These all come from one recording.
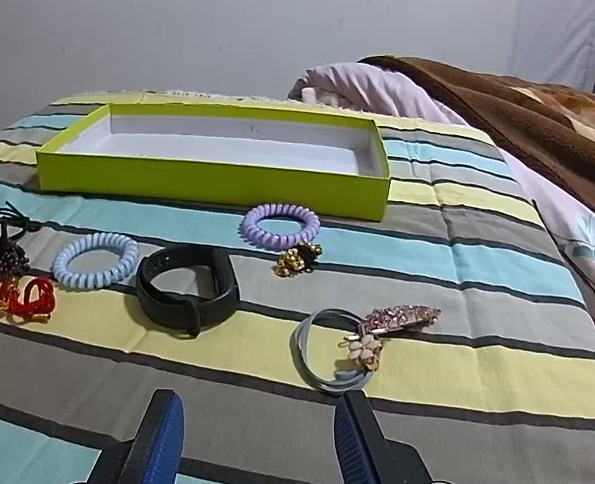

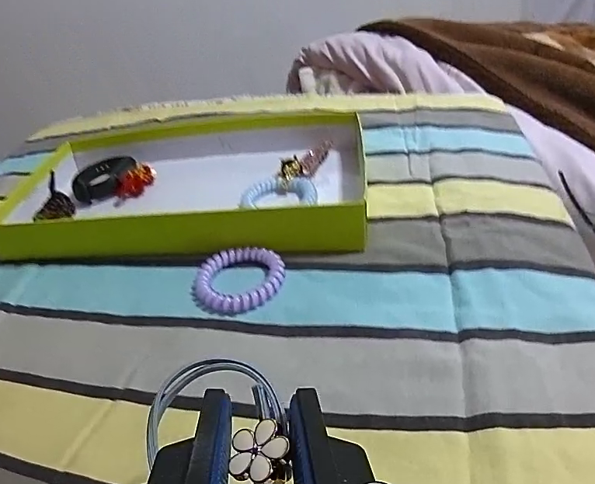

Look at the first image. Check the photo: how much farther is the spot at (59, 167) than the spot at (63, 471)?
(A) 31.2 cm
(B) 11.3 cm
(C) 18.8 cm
(C) 18.8 cm
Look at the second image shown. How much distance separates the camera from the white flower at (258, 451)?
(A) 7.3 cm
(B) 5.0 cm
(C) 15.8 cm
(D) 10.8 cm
(D) 10.8 cm
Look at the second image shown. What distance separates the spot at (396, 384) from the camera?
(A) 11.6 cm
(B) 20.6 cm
(B) 20.6 cm
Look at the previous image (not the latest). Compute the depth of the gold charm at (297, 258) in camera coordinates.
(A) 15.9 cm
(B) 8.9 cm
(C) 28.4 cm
(C) 28.4 cm
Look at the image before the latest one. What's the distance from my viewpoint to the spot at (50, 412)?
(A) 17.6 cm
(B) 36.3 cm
(A) 17.6 cm
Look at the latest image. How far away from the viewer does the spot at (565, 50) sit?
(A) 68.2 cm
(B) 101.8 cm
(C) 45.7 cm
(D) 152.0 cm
(A) 68.2 cm
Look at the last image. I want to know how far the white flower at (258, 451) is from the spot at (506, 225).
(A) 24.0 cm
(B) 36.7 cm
(A) 24.0 cm
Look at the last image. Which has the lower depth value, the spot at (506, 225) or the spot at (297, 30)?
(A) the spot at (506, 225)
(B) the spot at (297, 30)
(A) the spot at (506, 225)
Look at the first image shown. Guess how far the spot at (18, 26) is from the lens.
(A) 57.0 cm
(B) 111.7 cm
(B) 111.7 cm
